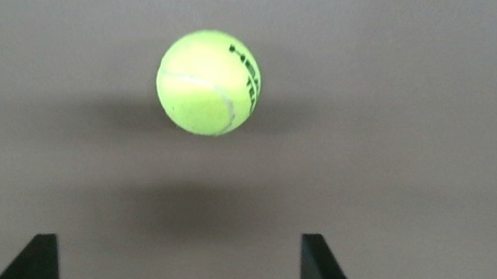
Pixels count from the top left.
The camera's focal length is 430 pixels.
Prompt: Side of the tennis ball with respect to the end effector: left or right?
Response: Right

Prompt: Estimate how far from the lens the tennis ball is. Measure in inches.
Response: About 9.7 inches

